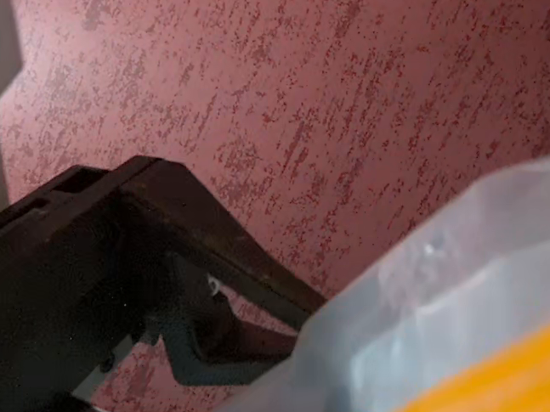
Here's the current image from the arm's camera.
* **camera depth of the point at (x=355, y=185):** 0.606 meters.
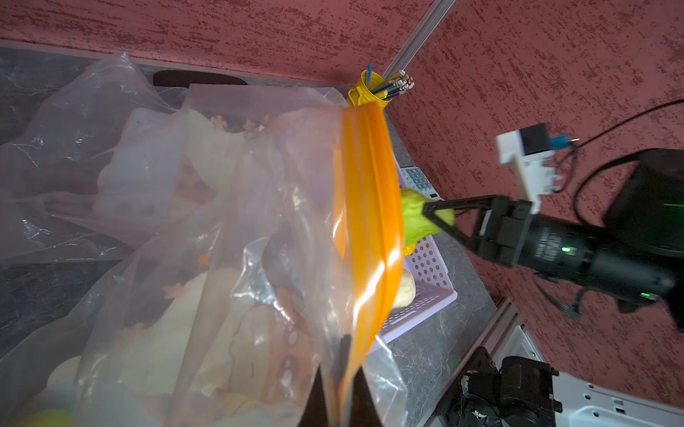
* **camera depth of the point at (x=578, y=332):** 0.578 meters.
